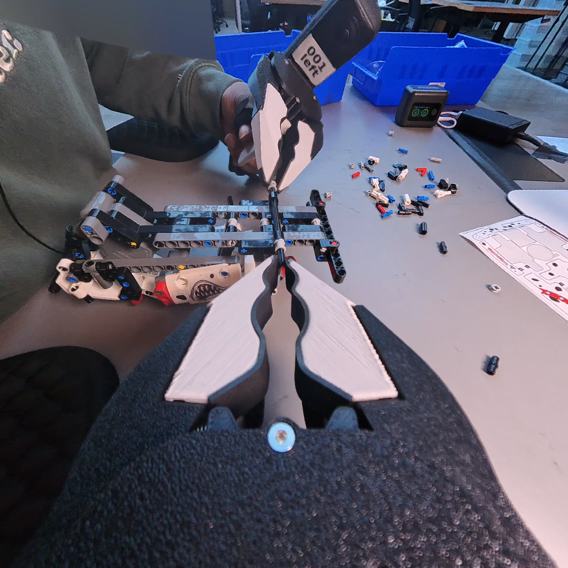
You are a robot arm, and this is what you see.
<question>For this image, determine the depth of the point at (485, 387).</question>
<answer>0.173 m</answer>
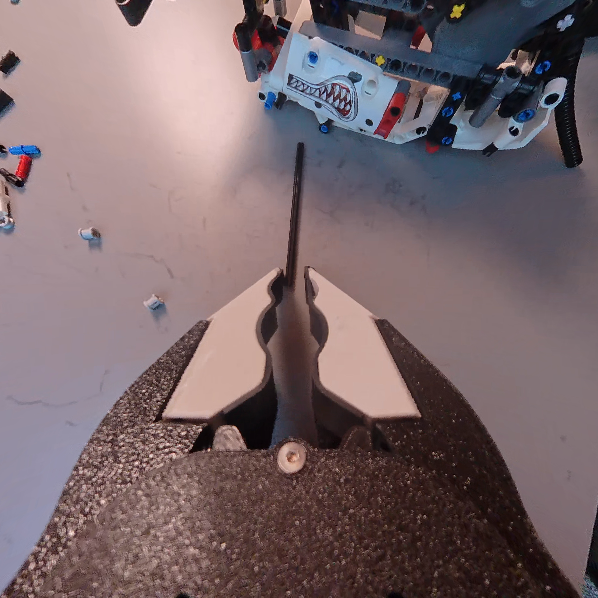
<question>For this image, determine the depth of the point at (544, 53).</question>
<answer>0.109 m</answer>
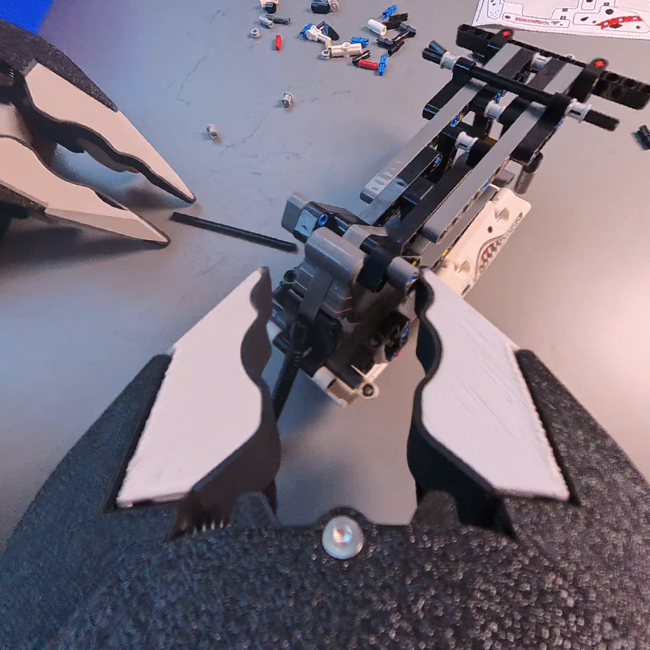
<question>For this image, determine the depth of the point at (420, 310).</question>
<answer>0.123 m</answer>
